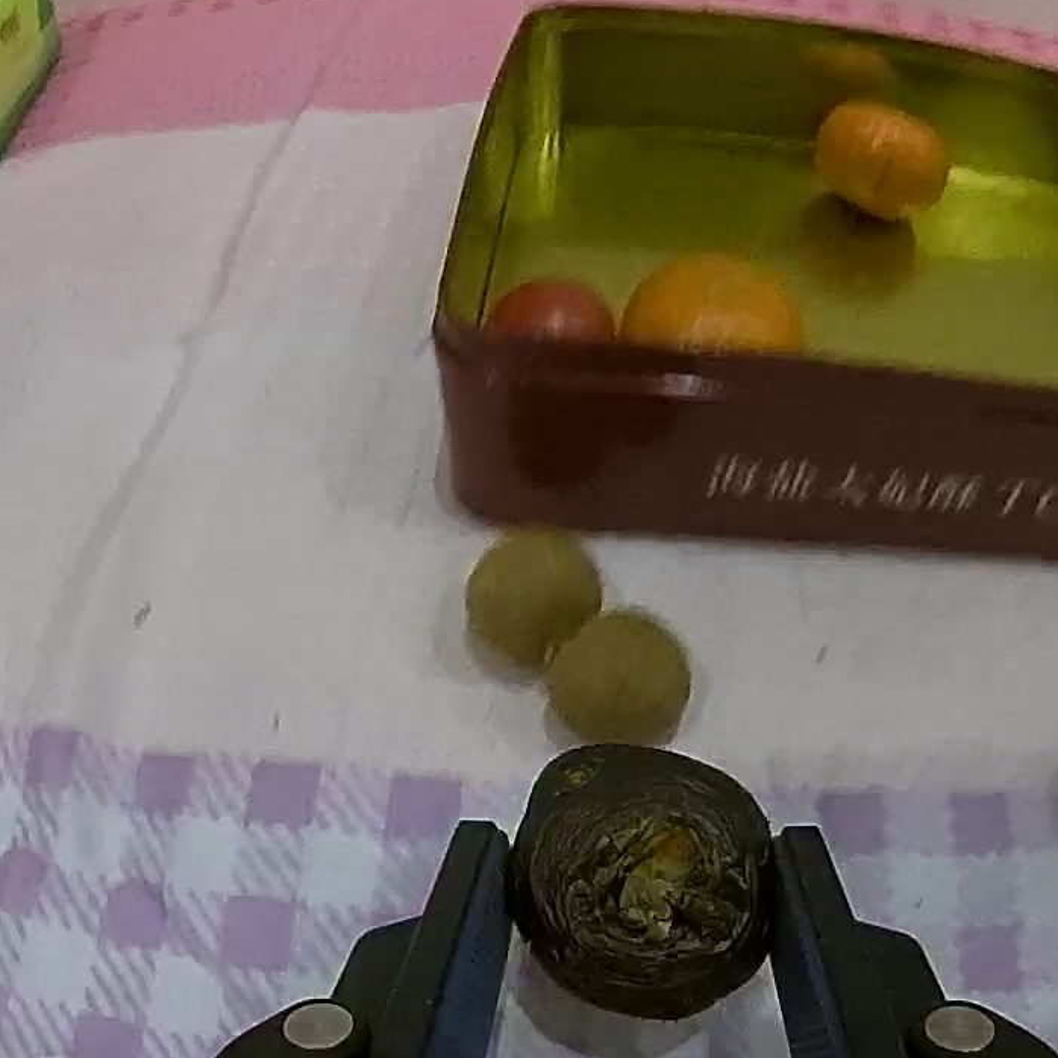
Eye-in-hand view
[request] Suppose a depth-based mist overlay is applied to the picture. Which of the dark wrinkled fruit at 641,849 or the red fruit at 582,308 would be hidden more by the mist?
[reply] The red fruit.
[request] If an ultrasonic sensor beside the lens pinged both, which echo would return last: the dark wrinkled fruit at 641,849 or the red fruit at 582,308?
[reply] The red fruit.
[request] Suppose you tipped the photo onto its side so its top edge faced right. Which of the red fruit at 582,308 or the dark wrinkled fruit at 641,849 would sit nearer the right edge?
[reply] The red fruit.
